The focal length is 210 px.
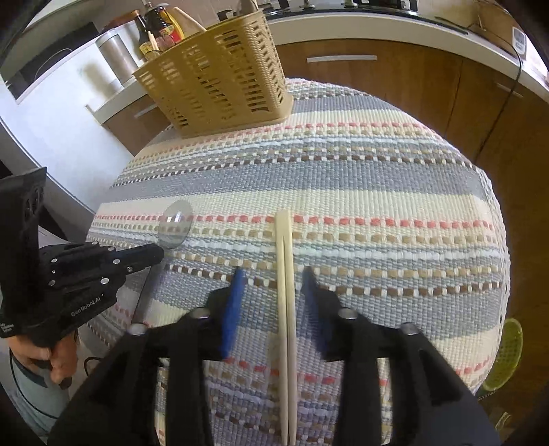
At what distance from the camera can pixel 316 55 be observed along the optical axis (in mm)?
307

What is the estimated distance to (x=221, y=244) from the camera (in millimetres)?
192

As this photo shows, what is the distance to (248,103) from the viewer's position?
0.226m

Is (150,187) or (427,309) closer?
(427,309)

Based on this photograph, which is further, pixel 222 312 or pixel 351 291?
pixel 351 291

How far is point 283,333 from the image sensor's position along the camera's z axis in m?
0.139

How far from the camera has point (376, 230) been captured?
157 mm

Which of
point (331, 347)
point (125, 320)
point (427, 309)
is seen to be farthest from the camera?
point (125, 320)

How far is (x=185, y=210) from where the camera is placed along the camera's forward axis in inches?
8.90

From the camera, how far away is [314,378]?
0.395 feet

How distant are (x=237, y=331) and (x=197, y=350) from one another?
0.099 m

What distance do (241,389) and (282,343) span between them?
55 millimetres

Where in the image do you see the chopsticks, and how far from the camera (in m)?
[287, 309], 0.148 m

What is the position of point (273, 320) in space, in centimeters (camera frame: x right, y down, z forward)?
(0.0, 7.3, 14.9)

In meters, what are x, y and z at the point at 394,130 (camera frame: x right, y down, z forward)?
(0.135, -0.104, 0.193)

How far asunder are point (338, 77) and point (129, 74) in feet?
1.818

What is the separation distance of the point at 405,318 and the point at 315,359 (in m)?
0.072

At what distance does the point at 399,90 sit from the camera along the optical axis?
0.343 meters
